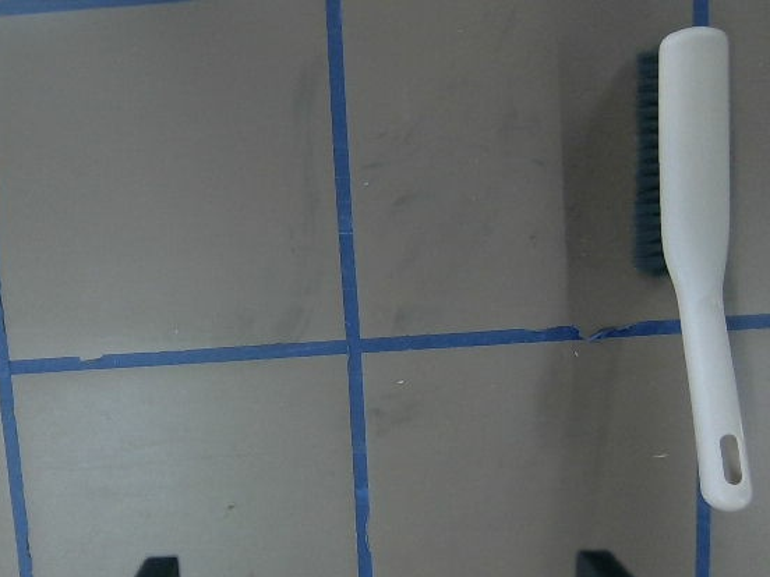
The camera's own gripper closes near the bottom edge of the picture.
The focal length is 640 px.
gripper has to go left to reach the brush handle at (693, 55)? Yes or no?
no
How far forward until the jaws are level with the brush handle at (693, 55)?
approx. 0.226 metres
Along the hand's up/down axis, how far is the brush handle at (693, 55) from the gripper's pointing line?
up by 0.199 metres
